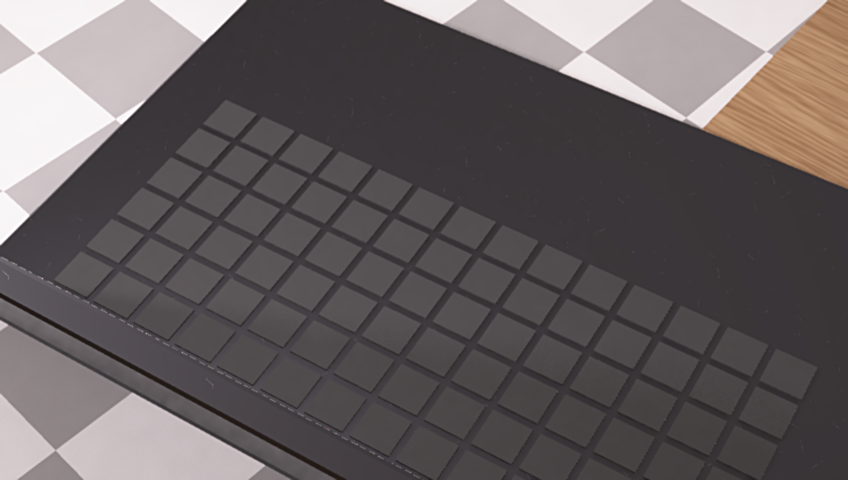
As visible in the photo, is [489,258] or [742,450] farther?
[489,258]

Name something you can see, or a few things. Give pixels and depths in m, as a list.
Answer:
- laptop [443,266]: 0.545 m

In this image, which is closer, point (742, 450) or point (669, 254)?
point (742, 450)

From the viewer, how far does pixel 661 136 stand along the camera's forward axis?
1.934ft

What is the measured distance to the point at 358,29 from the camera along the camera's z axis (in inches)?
24.80

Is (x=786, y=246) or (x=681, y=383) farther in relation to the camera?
(x=786, y=246)

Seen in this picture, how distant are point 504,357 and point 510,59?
0.156 metres

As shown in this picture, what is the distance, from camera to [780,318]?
531 millimetres

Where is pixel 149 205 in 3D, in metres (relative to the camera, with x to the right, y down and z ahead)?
(-0.108, -0.014, 0.564)

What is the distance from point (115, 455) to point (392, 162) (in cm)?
16.2

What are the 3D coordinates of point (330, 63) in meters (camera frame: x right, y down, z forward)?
(-0.040, -0.076, 0.616)

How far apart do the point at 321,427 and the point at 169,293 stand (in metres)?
0.261

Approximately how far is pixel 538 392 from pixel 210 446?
4.70 inches

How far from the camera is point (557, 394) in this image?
1.674 ft

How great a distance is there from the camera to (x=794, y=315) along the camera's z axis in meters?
0.532

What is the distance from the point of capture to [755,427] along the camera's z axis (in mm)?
501

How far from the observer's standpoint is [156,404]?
1.699 feet

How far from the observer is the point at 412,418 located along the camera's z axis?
50.4 cm
